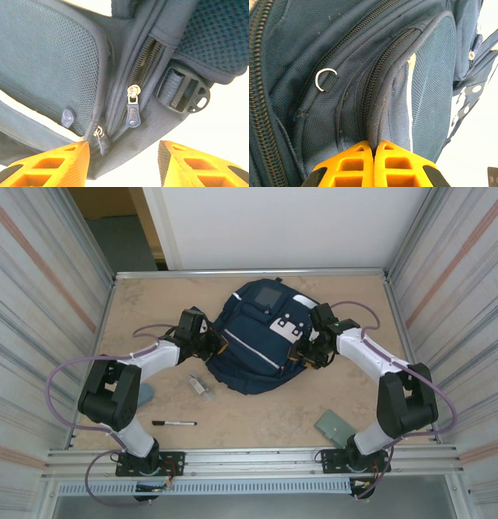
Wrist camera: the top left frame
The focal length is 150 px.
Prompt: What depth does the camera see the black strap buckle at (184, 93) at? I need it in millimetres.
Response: About 107 millimetres.

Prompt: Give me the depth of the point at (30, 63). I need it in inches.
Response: About 5.0 inches from the camera.

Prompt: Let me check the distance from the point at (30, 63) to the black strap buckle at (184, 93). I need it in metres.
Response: Roughly 0.125 metres.

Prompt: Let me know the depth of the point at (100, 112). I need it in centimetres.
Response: Looks like 12.2 centimetres.

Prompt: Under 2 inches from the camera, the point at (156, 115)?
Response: No

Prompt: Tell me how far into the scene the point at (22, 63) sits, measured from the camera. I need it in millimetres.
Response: I'd say 130 millimetres.

